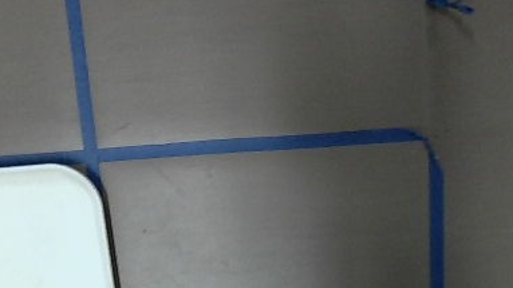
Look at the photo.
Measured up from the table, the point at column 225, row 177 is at 0 mm.
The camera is 437 mm above the table.
